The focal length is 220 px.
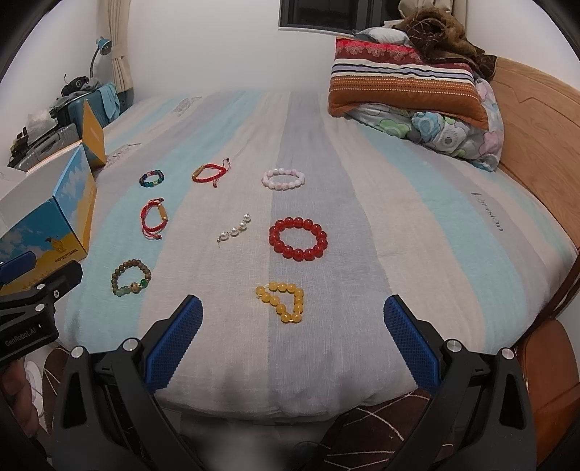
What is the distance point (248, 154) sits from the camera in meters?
0.479

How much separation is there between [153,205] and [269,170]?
0.218 metres

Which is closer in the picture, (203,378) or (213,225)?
(203,378)

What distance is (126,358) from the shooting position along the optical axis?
5.1 centimetres

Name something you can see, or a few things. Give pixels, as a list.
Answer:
- headboard (536, 152)

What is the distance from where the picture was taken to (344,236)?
30.3cm

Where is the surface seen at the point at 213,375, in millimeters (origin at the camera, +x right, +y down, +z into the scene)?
(-74, 126, 163)

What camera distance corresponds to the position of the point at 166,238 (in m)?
0.271

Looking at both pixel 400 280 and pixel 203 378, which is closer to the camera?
pixel 203 378

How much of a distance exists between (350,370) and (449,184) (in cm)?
50.0

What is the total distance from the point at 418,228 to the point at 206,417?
0.389 m

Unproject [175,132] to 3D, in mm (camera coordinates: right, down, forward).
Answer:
(-408, -351, 620)

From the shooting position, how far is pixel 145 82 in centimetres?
92.0

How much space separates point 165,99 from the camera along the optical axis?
94.7 centimetres

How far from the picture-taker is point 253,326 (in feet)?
0.666

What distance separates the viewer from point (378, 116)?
762 millimetres

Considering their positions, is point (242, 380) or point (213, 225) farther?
point (213, 225)

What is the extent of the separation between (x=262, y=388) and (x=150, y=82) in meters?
1.611
